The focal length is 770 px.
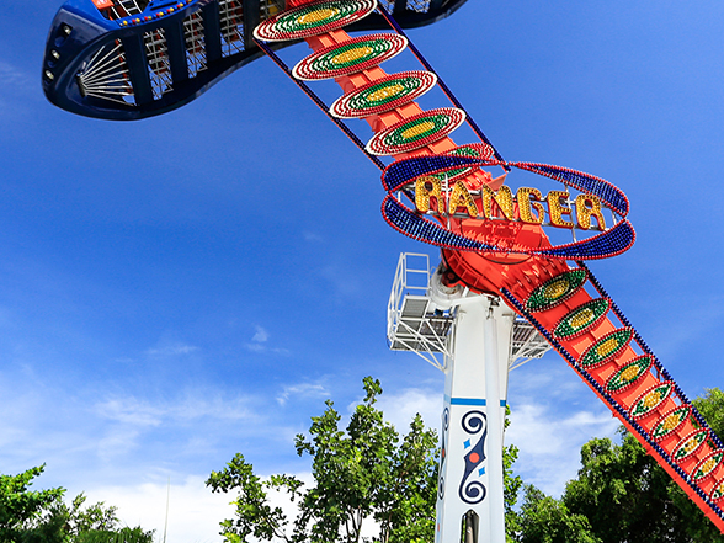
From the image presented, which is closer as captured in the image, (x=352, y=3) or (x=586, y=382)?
(x=586, y=382)

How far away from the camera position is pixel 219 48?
22.2 m

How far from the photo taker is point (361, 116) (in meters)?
19.5

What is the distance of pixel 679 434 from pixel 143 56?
16118 millimetres

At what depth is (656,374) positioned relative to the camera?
17881 mm

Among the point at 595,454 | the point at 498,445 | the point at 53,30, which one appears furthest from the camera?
the point at 595,454

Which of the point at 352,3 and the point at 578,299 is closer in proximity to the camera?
the point at 578,299

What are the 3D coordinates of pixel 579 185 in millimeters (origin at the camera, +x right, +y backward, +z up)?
(5134, -17727, 2033)

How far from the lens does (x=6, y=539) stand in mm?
23917

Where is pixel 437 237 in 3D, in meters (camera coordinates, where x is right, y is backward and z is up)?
(1.66, -16.63, 0.75)

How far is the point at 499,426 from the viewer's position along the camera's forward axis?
1592 centimetres

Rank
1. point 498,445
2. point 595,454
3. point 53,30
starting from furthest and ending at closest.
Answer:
point 595,454 > point 53,30 > point 498,445

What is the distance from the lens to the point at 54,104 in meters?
20.7

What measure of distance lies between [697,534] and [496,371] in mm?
11169

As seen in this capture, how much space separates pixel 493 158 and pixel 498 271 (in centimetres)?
269

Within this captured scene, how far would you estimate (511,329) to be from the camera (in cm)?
1766

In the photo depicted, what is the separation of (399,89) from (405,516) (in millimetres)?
11785

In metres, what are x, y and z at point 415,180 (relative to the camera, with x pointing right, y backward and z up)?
(1.23, -17.24, 2.04)

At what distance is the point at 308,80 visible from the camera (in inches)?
801

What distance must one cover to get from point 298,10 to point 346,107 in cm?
372

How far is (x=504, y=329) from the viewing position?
1739cm

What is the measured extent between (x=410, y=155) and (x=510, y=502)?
12.3 meters

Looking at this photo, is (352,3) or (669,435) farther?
(352,3)
